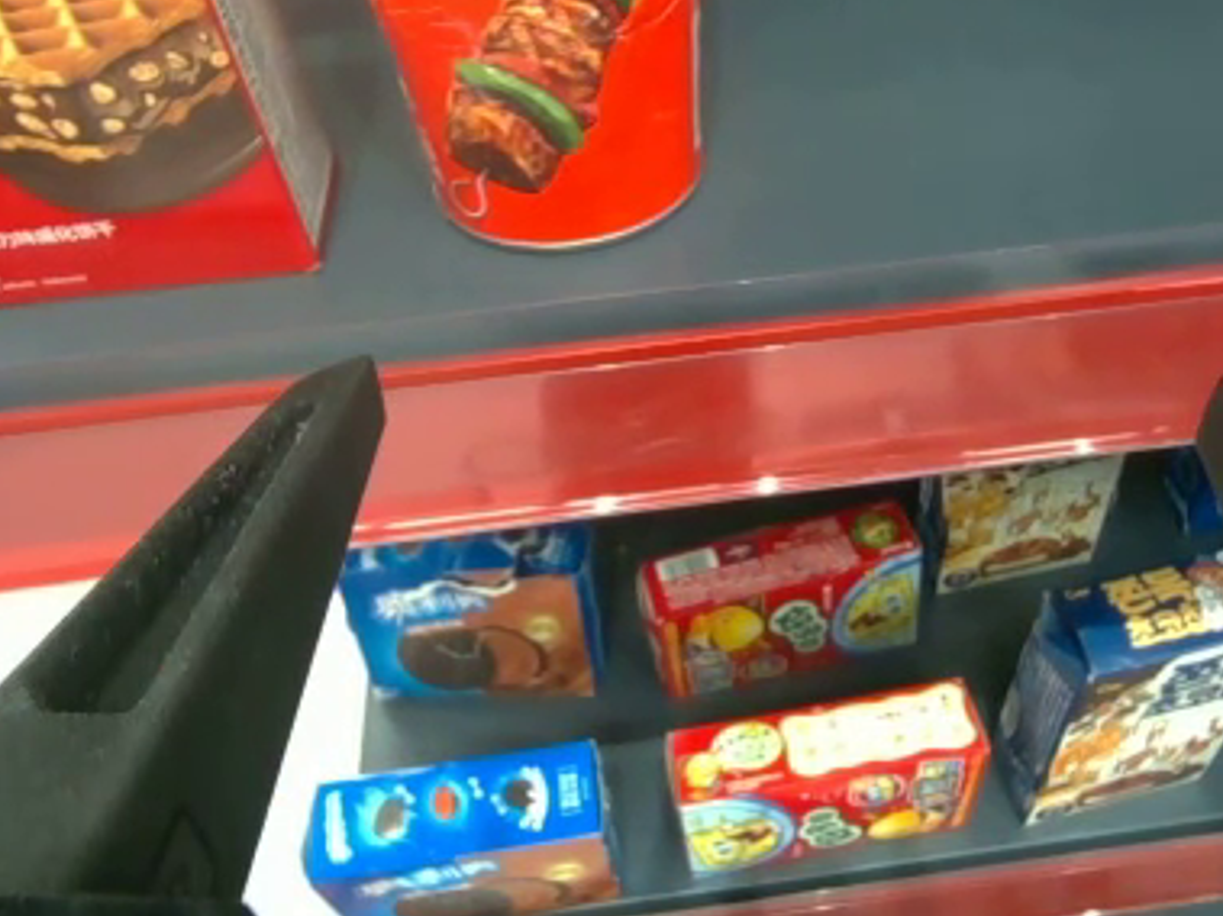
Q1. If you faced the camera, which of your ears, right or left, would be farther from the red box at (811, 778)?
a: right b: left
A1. a

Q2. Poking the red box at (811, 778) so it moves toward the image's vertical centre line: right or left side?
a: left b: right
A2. b

